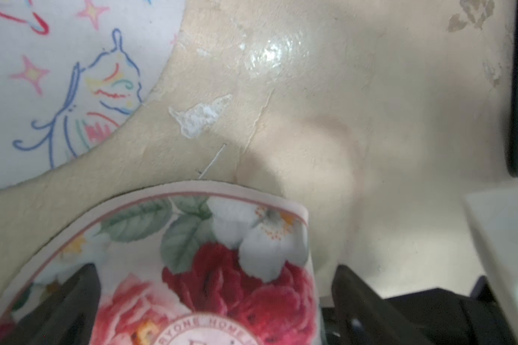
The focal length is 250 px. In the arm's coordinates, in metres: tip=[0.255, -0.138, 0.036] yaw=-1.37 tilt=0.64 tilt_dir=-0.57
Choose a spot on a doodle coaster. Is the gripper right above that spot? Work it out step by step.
Doodle coaster: pixel (28, 16)
Spot straight below the gripper: (210, 264)
Error right in the picture ≈ -0.061 m
Error up in the picture ≈ 0.088 m
Picture right, in the arm's axes = (cos(yaw), sin(yaw)) = (cos(-1.37), sin(-1.37)) = (0.199, -0.980)
Picture up, in the arm's axes = (-sin(yaw), cos(yaw)) = (0.980, 0.199)
Move = error right · picture right + error up · picture up = -0.061 · (0.199, -0.980) + 0.088 · (0.980, 0.199) = (0.074, 0.077) m
Goal = tip + move = (0.255, -0.138) + (0.074, 0.077) = (0.329, -0.061) m
Distance to move = √(0.074² + 0.077²) = 0.107 m
Lined up (within 0.02 m)? 0.107 ≥ 0.02, so no
